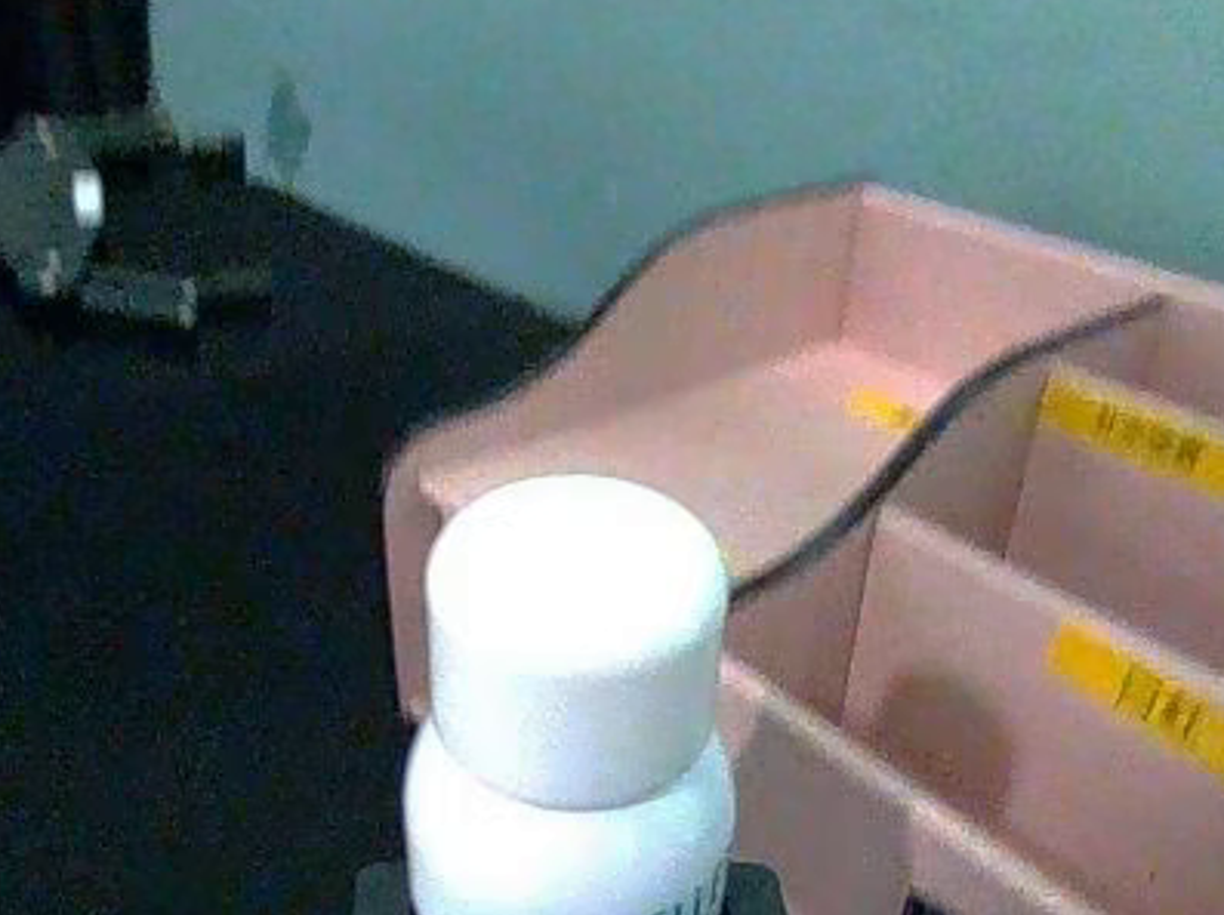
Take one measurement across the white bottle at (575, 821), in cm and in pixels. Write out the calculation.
True span: about 3.7 cm
Endpoints: (408, 826), (732, 817)
Span in pixels = sqrt((732 - 408)^2 + (826 - 817)^2) = 324 px
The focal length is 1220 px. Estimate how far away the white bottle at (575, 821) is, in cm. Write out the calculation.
Depth = focal length * true span / span in pixels = 1220 * 3.7 / 324 = 13.9 cm
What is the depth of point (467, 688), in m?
0.13
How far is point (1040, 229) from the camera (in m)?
0.44
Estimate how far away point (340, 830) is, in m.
0.34
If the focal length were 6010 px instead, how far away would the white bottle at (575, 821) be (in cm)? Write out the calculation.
Depth = focal length * true span / span in pixels = 6010 * 3.7 / 324 = 68.6 cm
